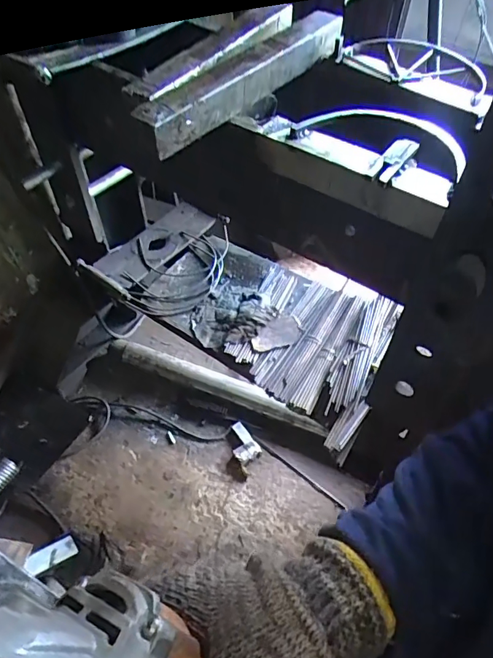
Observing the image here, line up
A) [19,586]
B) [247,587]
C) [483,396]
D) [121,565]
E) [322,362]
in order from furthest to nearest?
[121,565], [322,362], [483,396], [19,586], [247,587]

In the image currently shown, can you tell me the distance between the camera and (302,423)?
135.4 centimetres

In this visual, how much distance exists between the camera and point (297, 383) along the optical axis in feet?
3.35

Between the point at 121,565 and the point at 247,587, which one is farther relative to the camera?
the point at 121,565

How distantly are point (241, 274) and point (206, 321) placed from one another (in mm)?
189

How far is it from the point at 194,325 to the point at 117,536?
593 mm

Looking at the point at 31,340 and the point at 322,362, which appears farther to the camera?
the point at 31,340

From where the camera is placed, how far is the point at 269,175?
67.0 centimetres

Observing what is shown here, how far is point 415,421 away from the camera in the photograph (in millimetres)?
808

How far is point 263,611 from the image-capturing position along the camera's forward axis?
228 mm

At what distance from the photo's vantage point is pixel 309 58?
2.362 feet

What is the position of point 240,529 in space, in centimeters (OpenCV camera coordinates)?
(-1.5, 53.1, 122.4)

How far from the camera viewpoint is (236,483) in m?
1.30

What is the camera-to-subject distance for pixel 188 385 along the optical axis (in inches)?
56.20

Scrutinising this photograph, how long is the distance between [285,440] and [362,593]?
1114 mm

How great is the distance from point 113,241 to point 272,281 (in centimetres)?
44.1

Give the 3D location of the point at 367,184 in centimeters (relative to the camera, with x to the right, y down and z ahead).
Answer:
(14.8, -17.6, 57.2)

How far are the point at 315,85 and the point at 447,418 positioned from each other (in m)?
0.59

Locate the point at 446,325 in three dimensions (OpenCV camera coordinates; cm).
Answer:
(26.6, -0.4, 61.9)

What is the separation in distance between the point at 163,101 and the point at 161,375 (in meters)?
0.97

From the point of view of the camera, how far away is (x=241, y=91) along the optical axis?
0.63 metres

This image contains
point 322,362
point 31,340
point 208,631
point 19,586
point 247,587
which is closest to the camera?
point 208,631

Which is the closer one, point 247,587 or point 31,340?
point 247,587
